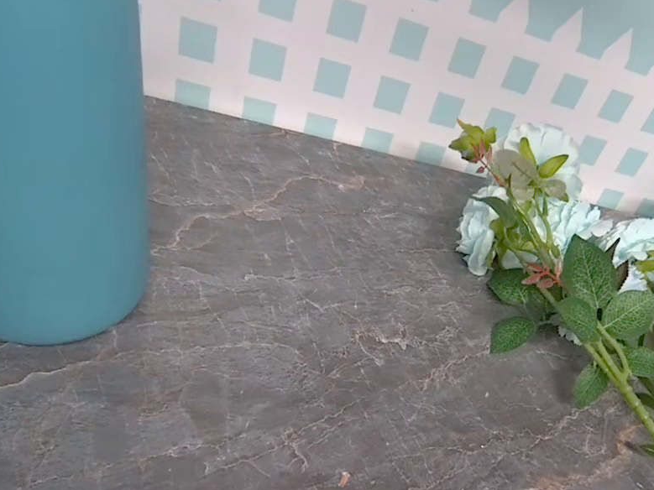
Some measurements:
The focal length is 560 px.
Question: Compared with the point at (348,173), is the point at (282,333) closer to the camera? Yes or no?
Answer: Yes.

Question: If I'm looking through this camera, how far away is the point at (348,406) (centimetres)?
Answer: Roughly 31.6 cm.

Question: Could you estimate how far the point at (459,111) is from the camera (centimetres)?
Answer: 58.6 cm from the camera.

